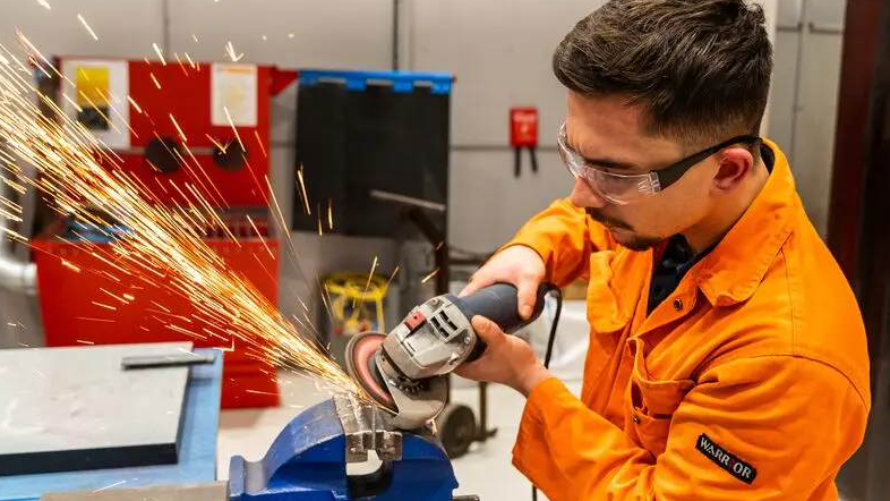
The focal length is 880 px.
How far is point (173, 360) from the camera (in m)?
2.133
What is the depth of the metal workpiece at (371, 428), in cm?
123.2
